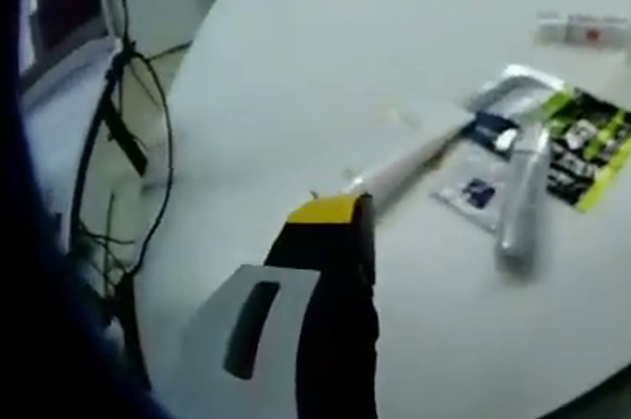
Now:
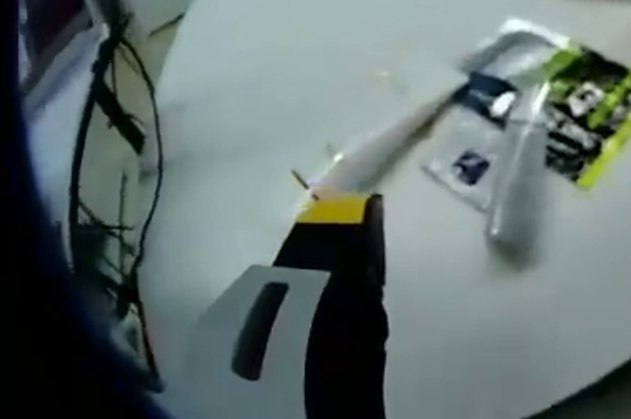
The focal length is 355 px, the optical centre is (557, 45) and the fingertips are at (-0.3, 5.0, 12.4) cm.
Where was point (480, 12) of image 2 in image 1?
[479, 59]
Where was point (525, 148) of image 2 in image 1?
[531, 175]
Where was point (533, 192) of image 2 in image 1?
[537, 213]
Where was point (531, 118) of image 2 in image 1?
[537, 149]
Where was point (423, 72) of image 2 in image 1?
[431, 110]
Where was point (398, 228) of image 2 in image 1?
[412, 245]
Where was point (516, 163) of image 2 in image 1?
[524, 187]
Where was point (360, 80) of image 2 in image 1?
[365, 118]
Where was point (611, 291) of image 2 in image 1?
[610, 301]
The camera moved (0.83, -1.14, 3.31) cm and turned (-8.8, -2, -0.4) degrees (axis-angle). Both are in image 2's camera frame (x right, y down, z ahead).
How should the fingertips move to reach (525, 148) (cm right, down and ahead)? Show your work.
Same point in image 1: (531, 175)
Lens distortion: too large to triangulate
Depth ≈ 21.2 cm
Right of the camera ≈ -2.0 cm
Down from the camera ≈ 6.4 cm
From the fingertips = (right, down, depth) - fingertips = (-2.0, 6.4, 21.2) - (-0.3, 5.0, 12.4) = (-1.7, 1.4, 8.8) cm
Between the fingers? no
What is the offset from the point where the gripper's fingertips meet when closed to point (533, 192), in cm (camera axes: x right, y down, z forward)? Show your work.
Same point in image 1: (537, 213)
Lens distortion: too large to triangulate
Depth ≈ 19.7 cm
Right of the camera ≈ -1.4 cm
Down from the camera ≈ 8.7 cm
From the fingertips = (right, down, depth) - fingertips = (-1.4, 8.7, 19.7) - (-0.3, 5.0, 12.4) = (-1.1, 3.7, 7.3) cm
Between the fingers? no
